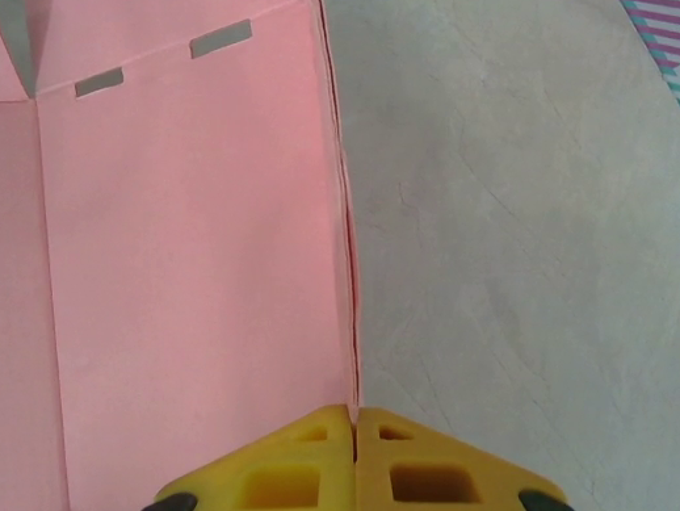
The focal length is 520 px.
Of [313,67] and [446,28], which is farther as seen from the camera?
[446,28]

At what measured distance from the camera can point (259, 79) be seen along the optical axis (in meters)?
0.15

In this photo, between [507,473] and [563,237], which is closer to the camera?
[507,473]

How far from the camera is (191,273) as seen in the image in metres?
0.15

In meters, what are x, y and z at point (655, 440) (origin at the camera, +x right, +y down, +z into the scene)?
(0.157, 0.092, 0.253)

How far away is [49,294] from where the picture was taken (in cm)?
16.3

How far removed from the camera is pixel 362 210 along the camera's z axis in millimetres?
219

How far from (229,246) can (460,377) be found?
0.405ft

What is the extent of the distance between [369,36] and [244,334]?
0.16 m

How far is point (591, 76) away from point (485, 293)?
0.15 meters

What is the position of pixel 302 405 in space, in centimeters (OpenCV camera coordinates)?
(-1.0, 4.1, 14.3)

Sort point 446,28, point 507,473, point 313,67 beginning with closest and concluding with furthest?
point 507,473
point 313,67
point 446,28

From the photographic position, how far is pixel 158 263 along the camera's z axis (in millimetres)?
154

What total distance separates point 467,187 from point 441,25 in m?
0.08

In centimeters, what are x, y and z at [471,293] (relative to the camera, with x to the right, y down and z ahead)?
(5.9, 1.7, 23.1)

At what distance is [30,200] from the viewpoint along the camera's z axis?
0.540 feet

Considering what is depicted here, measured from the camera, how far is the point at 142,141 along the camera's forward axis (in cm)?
15.7

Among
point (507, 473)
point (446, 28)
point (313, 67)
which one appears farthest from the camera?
point (446, 28)

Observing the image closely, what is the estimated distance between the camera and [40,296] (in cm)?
16.3

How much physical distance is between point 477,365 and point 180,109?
0.521 feet

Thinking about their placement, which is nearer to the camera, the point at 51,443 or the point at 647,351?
the point at 51,443

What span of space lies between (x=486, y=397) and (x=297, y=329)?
11.8 centimetres

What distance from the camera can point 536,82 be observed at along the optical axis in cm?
26.5
